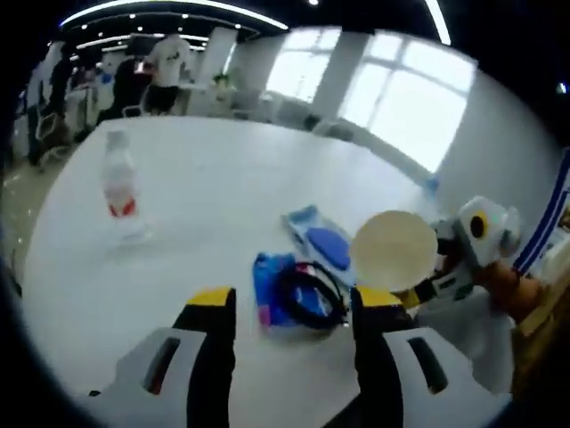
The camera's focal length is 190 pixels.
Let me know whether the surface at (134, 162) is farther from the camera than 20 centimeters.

yes

